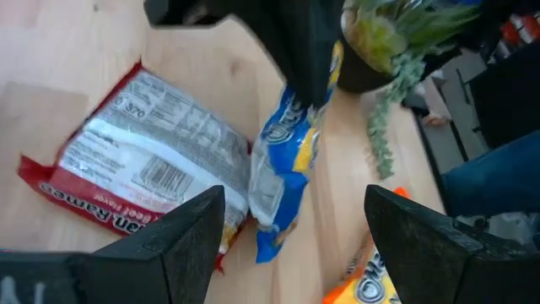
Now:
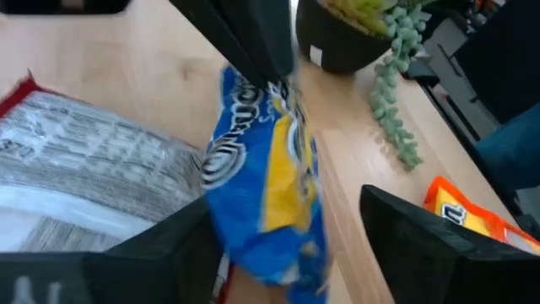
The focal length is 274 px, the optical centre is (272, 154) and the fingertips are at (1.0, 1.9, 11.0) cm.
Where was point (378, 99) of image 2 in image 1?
[373, 120]
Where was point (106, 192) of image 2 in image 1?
[188, 149]
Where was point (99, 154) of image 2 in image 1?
[181, 124]
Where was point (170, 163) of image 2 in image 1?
[223, 139]
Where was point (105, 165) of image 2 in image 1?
[186, 132]
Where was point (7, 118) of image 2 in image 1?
[127, 88]
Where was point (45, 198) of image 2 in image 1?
[155, 145]
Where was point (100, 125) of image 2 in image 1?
[183, 104]
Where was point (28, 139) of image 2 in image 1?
[141, 106]
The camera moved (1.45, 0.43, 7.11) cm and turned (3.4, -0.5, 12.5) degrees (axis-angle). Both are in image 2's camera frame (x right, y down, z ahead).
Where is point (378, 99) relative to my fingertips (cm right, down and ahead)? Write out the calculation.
In image 1: (373, 120)
Lens distortion: small
Without the rotation = (373, 120) rotated by (-3.4, 0.5, -12.5) degrees = (367, 115)
Shift in y = 115 - 99 = 16 px
Pixels from centre = 115 - 154 = -39 px
Depth = (focal length * move down - pixels from centre * move ahead) / shift = (274 * 0.43 - (-39) * 7.11) / 16 = (117.82 - (-277.29)) / 16 = 395.11 / 16 = 24.7 cm
Right of the camera = (x - centre x) * depth / focal length = (378 - 272) * 24.7 / 274 = 9.6 cm
Down from the camera = (y - centre y) * depth / focal length = (99 - 154) * 24.7 / 274 = -5.0 cm
From the fingertips = (right, down, depth) - fingertips = (9.6, -5.0, 24.7) - (1.0, 1.9, 11.0) = (8.6, -6.9, 13.7) cm
Between the fingers? no
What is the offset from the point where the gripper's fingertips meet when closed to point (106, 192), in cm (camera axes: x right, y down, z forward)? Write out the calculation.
In image 1: (188, 149)
Lens distortion: small
Without the rotation = (188, 149) rotated by (-3.4, 0.5, -12.5) degrees = (193, 183)
Shift in x = 193 - 106 = 87 px
Pixels from centre = 193 - 272 = -79 px
Depth = (focal length * move right - pixels from centre * move ahead) / shift = (274 * 1.45 - (-79) * 7.11) / 87 = (397.3 - (-561.69)) / 87 = 958.99 / 87 = 11.0 cm
Right of the camera = (x - centre x) * depth / focal length = (106 - 272) * 11.0 / 274 = -6.7 cm
Down from the camera = (y - centre y) * depth / focal length = (192 - 154) * 11.0 / 274 = 1.5 cm
From the fingertips = (right, down, depth) - fingertips = (-6.7, 1.5, 11.0) - (1.0, 1.9, 11.0) = (-7.7, -0.4, 0.0) cm
Between the fingers? no
